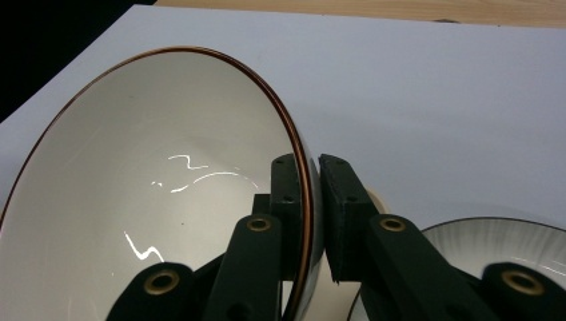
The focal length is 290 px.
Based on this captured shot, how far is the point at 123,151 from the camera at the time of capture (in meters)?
0.15

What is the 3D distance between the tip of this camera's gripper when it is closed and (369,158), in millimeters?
153

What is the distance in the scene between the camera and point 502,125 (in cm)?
23.6

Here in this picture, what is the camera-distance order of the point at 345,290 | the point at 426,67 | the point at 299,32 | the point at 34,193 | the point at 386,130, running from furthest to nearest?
the point at 299,32 > the point at 426,67 > the point at 386,130 > the point at 345,290 > the point at 34,193

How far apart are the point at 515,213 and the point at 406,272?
201mm

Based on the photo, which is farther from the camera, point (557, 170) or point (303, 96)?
point (303, 96)

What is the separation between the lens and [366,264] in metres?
0.07

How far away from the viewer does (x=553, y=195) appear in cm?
19.9

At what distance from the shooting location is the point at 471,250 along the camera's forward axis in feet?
0.58

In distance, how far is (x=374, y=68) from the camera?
307 millimetres

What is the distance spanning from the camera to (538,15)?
31.2cm

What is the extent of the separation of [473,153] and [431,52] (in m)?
0.13

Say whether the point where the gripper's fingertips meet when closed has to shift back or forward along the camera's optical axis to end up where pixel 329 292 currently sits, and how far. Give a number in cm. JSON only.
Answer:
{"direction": "forward", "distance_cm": 8.7}

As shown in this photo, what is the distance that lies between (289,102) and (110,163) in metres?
0.20

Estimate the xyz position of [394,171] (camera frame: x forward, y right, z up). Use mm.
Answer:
(238, 92, -10)

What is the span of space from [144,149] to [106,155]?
19 millimetres

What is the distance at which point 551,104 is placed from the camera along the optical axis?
0.23 meters

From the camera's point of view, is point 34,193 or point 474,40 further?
point 474,40

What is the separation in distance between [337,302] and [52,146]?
186 mm

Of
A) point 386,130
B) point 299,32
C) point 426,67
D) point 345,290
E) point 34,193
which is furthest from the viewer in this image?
point 299,32

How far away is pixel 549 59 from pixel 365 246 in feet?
1.01

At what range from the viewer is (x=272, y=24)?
40.1 centimetres

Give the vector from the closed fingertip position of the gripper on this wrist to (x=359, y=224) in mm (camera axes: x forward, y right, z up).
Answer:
(-38, 11, -10)

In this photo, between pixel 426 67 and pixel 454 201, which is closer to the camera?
pixel 454 201

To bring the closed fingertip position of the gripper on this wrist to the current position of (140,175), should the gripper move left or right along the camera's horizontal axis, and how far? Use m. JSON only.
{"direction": "left", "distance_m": 0.083}

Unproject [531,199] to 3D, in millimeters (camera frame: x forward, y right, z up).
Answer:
(201, 174, -28)

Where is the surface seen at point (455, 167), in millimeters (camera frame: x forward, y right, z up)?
(227, 136, -6)
